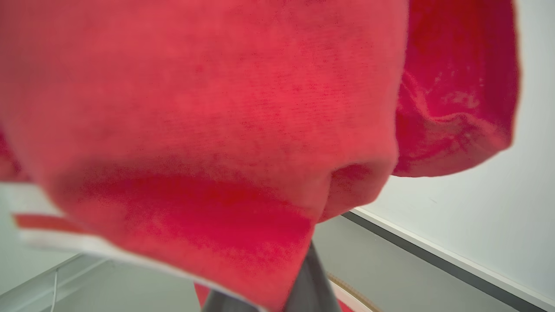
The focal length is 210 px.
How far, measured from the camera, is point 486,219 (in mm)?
430

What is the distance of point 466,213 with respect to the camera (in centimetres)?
45.0

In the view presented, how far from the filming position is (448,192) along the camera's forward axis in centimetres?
46.6

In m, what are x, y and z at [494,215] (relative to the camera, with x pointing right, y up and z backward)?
(0.459, -0.093, -0.422)

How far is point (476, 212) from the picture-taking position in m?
0.44

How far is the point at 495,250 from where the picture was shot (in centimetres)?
42.0

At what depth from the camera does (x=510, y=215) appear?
40.6 centimetres

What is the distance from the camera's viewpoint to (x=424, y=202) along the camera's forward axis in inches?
19.68

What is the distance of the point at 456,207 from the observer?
1.512 ft

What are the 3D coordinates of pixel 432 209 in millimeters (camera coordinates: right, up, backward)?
(369, -91, -491)

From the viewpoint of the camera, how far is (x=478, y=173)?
422 mm
